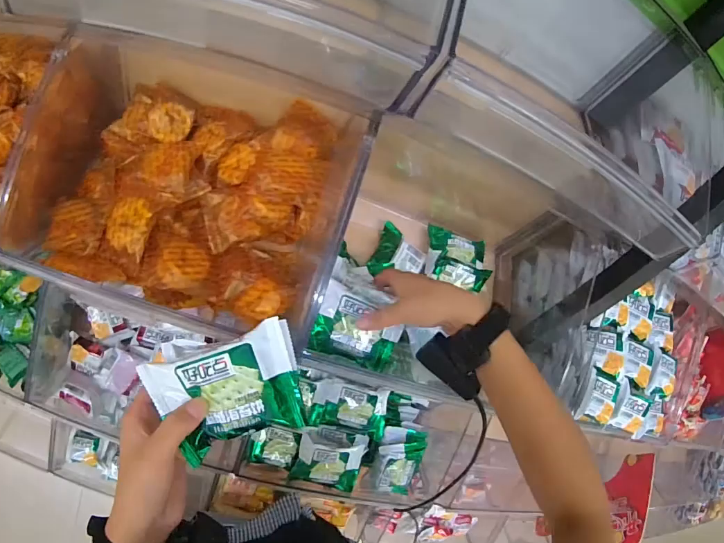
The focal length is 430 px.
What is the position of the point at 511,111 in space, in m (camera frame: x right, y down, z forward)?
(0.092, -0.095, 0.234)

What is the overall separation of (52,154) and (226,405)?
32.9 centimetres

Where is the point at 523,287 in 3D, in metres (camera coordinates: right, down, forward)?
(0.250, 0.023, 0.626)

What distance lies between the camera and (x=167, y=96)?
0.424 m

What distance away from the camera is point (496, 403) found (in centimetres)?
34.3

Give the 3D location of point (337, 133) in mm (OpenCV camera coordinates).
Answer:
(-25, -158, 470)

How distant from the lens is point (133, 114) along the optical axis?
42.4cm

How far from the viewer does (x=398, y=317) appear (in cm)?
39.3

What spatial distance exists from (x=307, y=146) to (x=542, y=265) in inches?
14.74

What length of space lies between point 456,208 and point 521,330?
203 mm

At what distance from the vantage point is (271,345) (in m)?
0.285

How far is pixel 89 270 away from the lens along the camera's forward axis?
31.9 cm

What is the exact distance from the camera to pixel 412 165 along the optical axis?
0.606 m

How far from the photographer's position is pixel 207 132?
1.515ft

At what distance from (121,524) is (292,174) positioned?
365mm

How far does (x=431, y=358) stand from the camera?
40.2 cm
